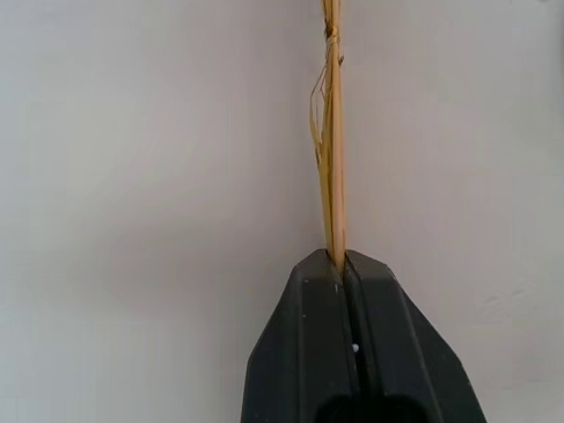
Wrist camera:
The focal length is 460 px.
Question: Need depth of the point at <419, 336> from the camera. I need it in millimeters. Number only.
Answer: 67

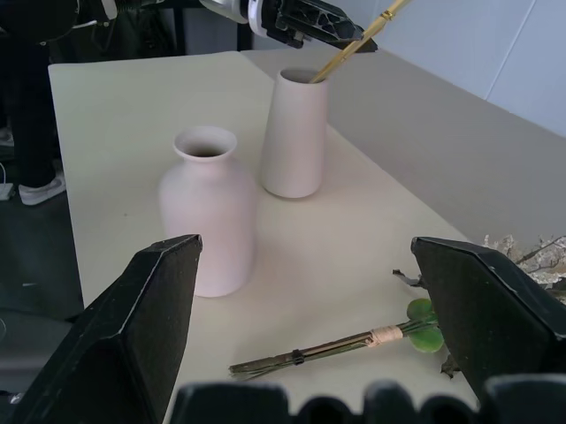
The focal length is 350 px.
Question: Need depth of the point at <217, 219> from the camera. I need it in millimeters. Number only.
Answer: 256

